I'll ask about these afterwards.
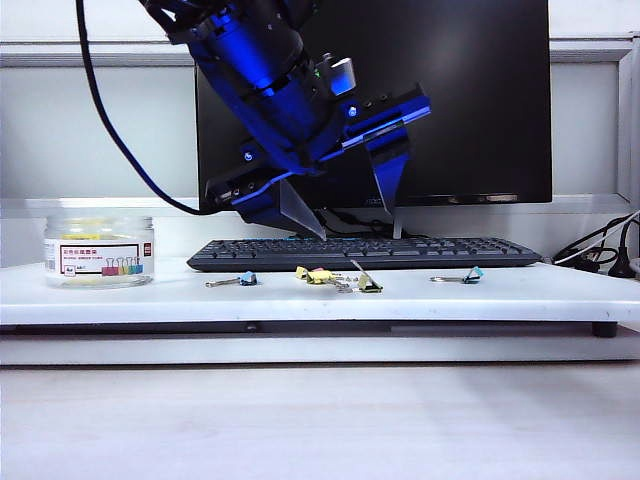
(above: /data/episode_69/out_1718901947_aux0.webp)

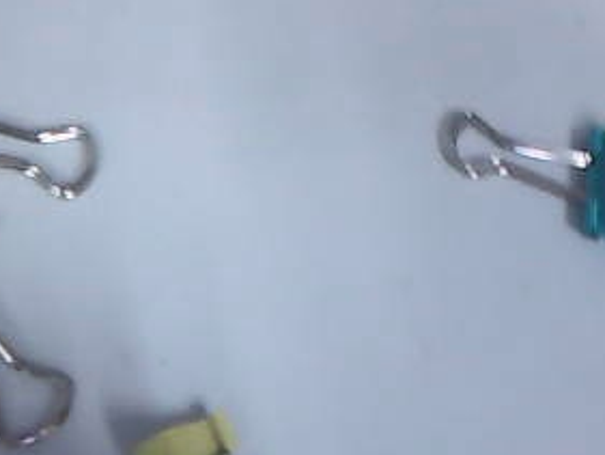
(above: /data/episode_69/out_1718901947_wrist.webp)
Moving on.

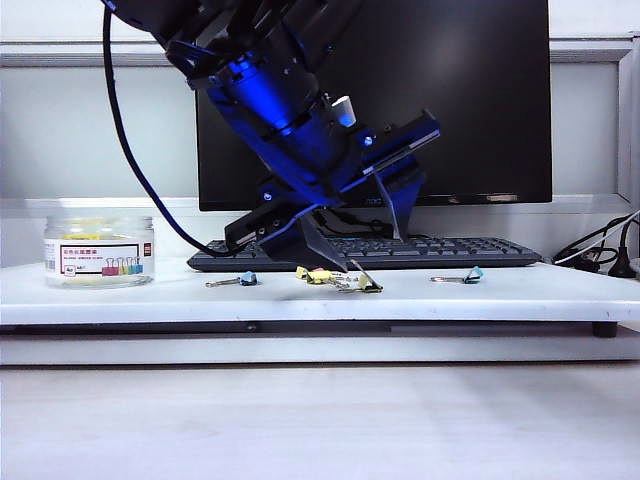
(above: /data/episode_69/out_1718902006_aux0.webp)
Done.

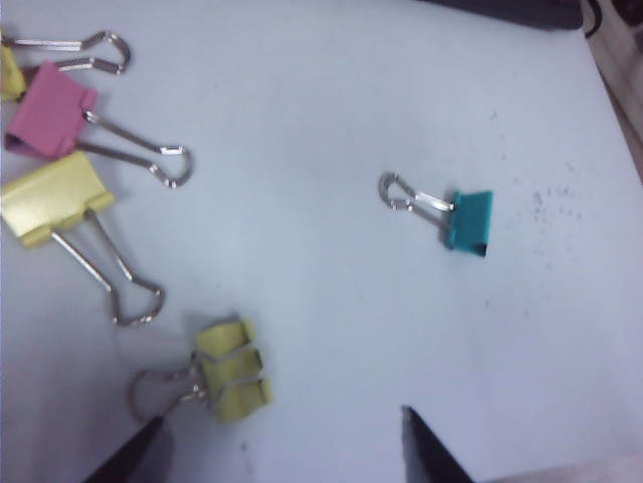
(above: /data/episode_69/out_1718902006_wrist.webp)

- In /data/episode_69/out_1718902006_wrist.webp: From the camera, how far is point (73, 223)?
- 12.5 centimetres
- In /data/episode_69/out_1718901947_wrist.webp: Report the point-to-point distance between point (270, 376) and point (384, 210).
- 4.2 centimetres
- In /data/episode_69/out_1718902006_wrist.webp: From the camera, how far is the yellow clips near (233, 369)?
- 12.7 centimetres
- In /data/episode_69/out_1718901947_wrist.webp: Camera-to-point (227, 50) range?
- 19.6 centimetres
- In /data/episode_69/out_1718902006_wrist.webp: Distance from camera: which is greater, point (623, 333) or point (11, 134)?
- point (623, 333)
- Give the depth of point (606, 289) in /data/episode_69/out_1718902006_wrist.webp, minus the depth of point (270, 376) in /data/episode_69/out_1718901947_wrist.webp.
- 4.8 centimetres
